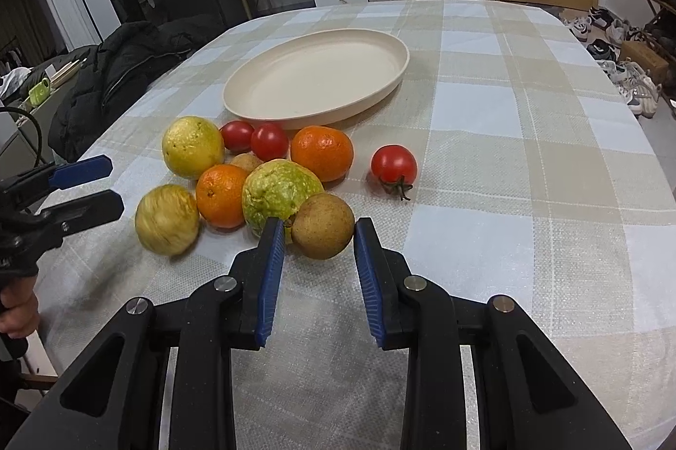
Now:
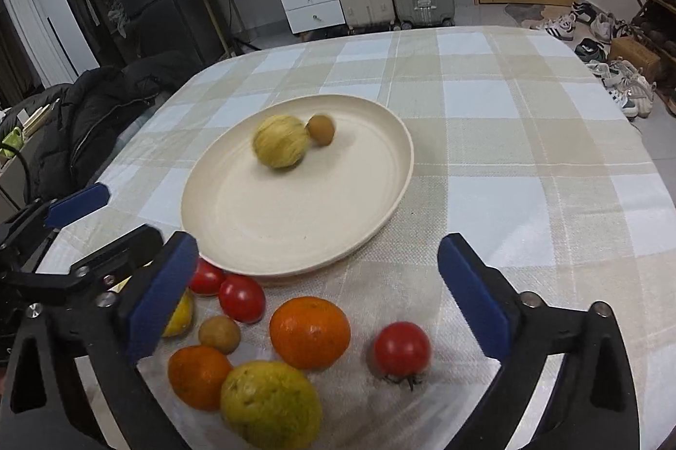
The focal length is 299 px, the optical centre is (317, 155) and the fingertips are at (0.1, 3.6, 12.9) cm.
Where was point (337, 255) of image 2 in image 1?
[345, 106]
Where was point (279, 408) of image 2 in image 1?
[291, 181]
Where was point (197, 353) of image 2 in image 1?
[223, 169]
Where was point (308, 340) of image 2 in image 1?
[320, 149]
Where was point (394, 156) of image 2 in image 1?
[393, 62]
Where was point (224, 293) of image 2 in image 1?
[256, 139]
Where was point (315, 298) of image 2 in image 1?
[327, 128]
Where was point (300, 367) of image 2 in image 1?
[312, 170]
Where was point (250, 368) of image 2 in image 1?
[268, 164]
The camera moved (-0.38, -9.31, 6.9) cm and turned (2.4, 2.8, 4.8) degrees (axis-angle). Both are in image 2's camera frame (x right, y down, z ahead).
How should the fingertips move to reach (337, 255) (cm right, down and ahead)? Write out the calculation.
Same point in image 1: (345, 106)
Lens distortion: small
Corrected for the turn = (345, 106) rotated by (-2.4, -2.8, -4.8) degrees = (327, 117)
Parallax in y = 117 - 255 = -138 px
Pixels from centre = 117 - 155 = -38 px
Depth = (focal length · move down - pixels from centre · move ahead) / parallax = (299 · (-9.31) - (-38) · 6.9) / (-138) = (-2783.69 - (-262.2)) / (-138) = -2521.49 / (-138) = 18.3 cm
Right of the camera ≈ 1.3 cm
Down from the camera ≈ 6.3 cm
From the fingertips = (right, down, depth) - fingertips = (1.3, 6.3, 18.3) - (0.1, 3.6, 12.9) = (1.2, 2.7, 5.4) cm
Would the fingertips close on that exact spot? no
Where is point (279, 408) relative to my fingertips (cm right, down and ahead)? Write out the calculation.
Same point in image 1: (291, 181)
Lens distortion: too large to triangulate
Estimated depth ≈ 9.8 cm
Right of the camera ≈ -1.7 cm
Down from the camera ≈ 11.5 cm
From the fingertips = (right, down, depth) - fingertips = (-1.7, 11.5, 9.8) - (0.1, 3.6, 12.9) = (-1.8, 7.9, -3.1) cm
Would the fingertips close on that exact spot? no
